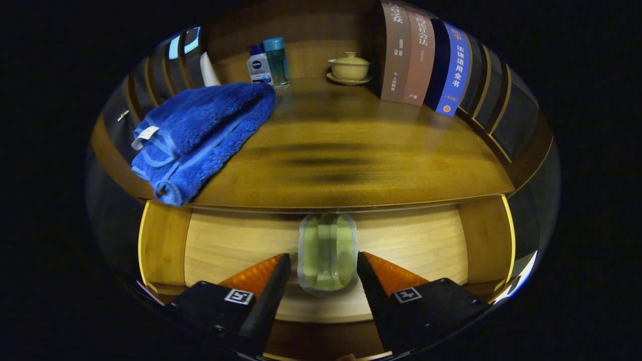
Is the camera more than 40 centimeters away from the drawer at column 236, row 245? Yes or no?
no
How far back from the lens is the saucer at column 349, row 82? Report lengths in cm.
approximately 24.3 centimeters
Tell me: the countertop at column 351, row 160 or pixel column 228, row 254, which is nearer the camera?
the countertop at column 351, row 160
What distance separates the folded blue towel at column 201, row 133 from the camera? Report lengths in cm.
approximately 11.3 centimeters
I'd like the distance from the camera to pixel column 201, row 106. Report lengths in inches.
approximately 4.9 inches
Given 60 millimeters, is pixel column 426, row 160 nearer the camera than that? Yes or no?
no
